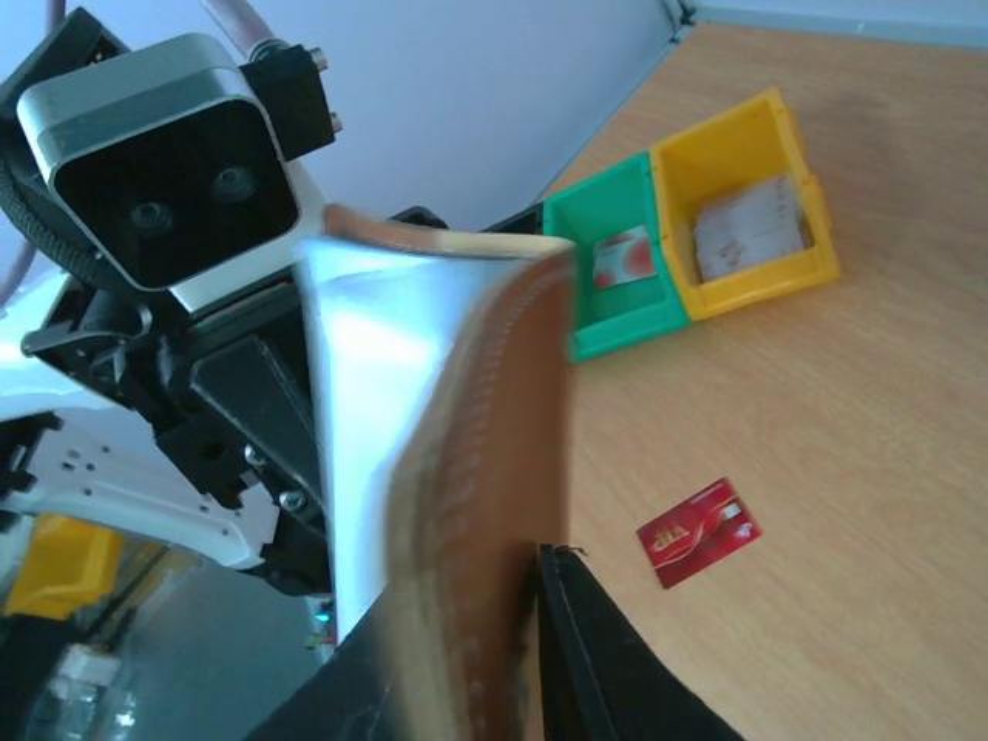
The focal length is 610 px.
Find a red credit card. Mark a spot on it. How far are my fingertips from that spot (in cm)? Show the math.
Where the fingertips would meet: pixel (493, 581), depth ~ 9.5 cm
Red credit card: pixel (704, 528), depth ~ 46.3 cm
Ahead = object depth - fingertip depth = 46.3 - 9.5 = 36.8 cm
Right of the fingertips ~ 16.4 cm
Down from the fingertips ~ 9.1 cm
Straight-line distance = sqrt(ahead**2 + right**2 + down**2) = sqrt(36.8**2 + 16.4**2 + 9.1**2) = 41.3 cm
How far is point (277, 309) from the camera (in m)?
0.165
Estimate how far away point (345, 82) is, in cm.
68.8
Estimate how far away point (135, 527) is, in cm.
47.3
